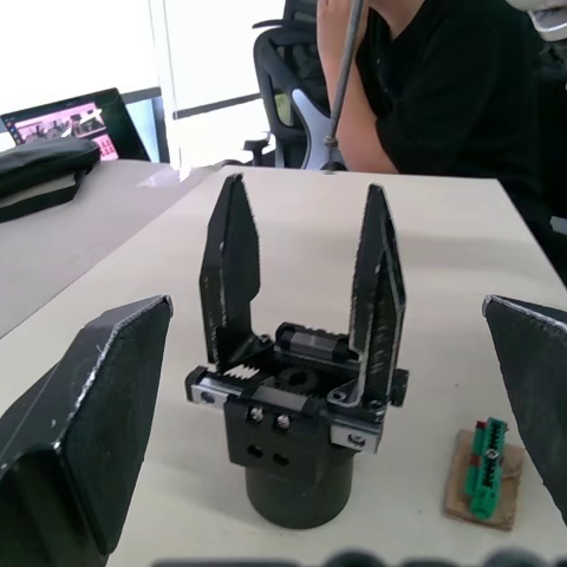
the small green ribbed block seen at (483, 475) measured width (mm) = 13
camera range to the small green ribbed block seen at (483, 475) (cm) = 19.6
